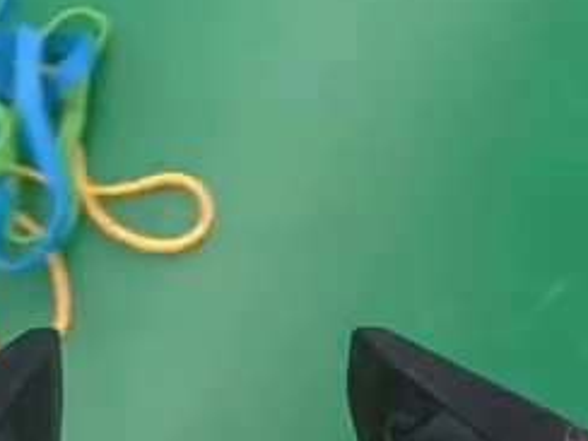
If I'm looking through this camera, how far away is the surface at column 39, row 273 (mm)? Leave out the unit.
190
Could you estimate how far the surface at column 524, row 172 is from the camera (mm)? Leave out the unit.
218
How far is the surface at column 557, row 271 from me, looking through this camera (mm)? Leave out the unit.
205
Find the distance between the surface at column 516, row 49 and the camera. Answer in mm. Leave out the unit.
237
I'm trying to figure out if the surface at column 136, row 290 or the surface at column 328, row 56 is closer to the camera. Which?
surface at column 136, row 290
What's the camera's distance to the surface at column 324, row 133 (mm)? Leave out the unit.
218
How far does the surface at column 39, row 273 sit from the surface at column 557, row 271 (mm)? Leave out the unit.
127
